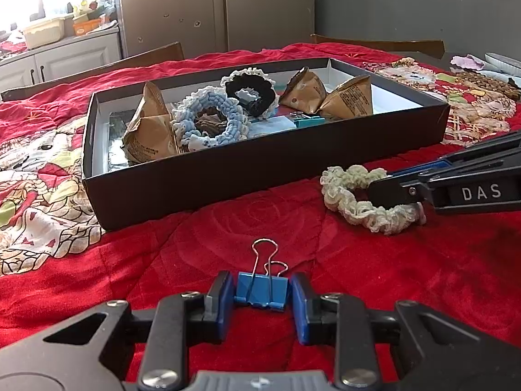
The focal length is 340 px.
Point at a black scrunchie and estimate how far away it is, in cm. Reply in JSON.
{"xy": [256, 83], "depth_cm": 31.4}
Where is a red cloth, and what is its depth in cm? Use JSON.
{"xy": [495, 271], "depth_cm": 16.2}
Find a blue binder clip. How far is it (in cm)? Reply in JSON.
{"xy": [259, 290], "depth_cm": 15.3}
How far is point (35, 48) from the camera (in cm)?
137.6
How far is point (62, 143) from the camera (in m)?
0.325
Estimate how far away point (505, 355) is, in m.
0.055
